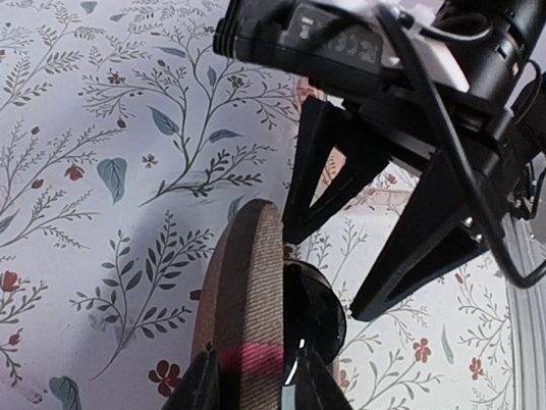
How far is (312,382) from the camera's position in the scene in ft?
0.250

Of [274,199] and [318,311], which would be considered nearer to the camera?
[318,311]

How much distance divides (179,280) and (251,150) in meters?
0.115

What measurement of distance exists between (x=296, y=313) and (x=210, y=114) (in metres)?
0.167

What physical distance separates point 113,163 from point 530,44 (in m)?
0.249

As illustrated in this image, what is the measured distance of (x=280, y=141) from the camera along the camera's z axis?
0.273 m

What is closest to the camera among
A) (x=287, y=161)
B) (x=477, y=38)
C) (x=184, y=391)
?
(x=184, y=391)

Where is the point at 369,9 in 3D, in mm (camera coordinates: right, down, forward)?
(30, -58, 91)

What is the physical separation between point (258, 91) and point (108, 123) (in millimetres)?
138

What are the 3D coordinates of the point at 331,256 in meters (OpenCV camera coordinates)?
(0.039, 0.034, 0.229)

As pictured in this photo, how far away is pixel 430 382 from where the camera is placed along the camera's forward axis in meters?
0.201

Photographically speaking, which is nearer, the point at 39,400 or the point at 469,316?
the point at 39,400

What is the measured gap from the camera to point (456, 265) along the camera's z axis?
0.145 meters

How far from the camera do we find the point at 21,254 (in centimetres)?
14.8

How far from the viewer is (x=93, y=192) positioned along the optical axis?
186 millimetres

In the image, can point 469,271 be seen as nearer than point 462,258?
No

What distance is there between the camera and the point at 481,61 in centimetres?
12.9

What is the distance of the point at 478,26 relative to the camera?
0.430ft

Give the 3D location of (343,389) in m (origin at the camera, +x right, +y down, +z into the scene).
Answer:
(0.041, 0.106, 0.179)

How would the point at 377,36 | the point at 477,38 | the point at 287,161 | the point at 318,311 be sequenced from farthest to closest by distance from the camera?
the point at 287,161 > the point at 318,311 > the point at 477,38 > the point at 377,36

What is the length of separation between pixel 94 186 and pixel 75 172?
0.051ft

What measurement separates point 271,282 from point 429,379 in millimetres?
171

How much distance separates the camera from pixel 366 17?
0.092 meters
